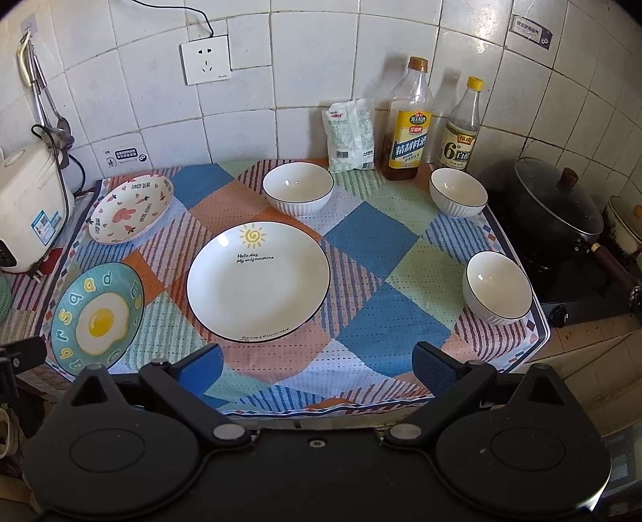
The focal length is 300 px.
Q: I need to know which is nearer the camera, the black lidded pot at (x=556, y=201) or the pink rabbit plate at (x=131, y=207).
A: the black lidded pot
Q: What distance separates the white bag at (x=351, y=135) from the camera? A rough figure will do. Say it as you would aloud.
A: five hundred twenty-nine millimetres
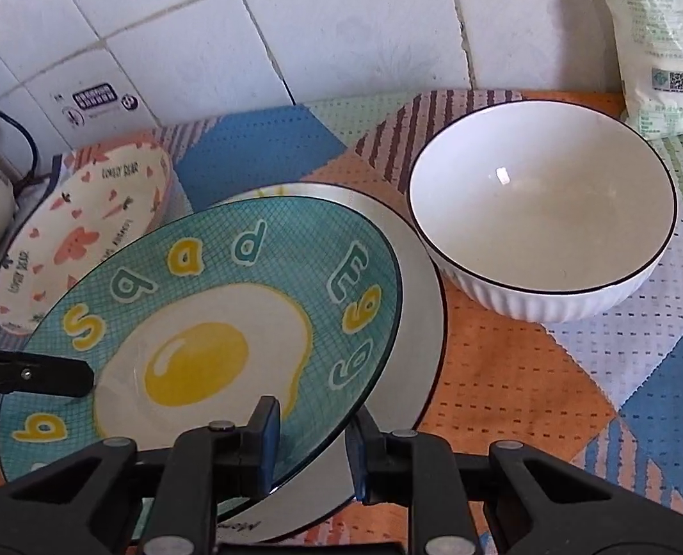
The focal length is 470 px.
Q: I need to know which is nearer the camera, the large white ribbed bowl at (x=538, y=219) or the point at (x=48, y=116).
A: the large white ribbed bowl at (x=538, y=219)
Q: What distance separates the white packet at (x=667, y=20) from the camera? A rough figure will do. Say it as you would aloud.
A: one hundred ninety-one millimetres
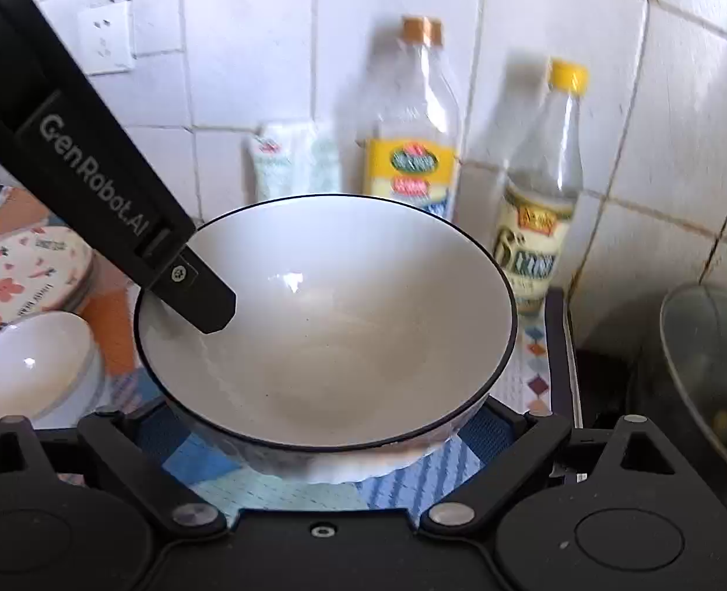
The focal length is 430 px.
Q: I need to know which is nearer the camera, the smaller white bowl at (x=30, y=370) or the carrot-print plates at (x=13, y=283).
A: the smaller white bowl
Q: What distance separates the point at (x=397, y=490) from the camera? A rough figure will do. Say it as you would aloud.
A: two hundred seventy-one millimetres
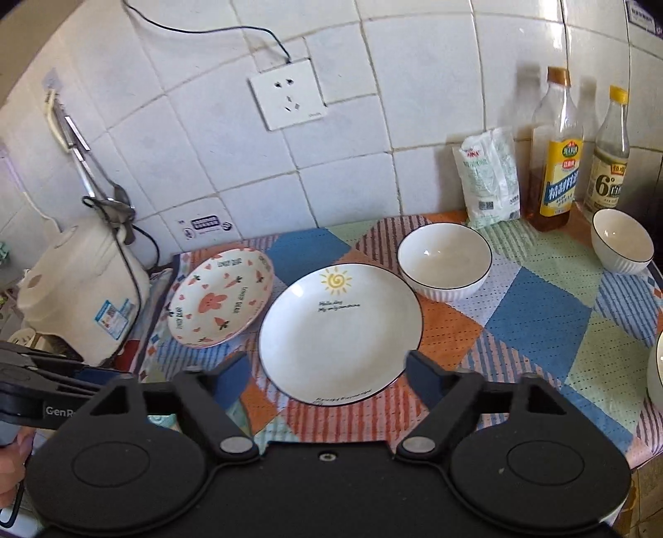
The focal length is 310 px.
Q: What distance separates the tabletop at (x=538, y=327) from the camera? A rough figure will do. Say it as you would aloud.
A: three hundred sixteen millimetres
